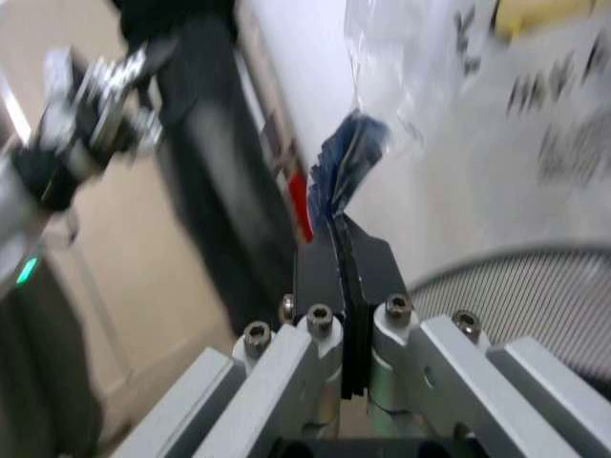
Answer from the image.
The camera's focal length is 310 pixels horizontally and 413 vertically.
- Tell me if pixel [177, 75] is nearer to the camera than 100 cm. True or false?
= true
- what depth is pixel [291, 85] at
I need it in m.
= 0.85
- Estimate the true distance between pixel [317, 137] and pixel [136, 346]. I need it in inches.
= 71
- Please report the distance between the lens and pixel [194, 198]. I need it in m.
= 0.88
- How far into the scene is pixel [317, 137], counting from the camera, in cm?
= 83
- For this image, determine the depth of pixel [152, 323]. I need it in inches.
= 80
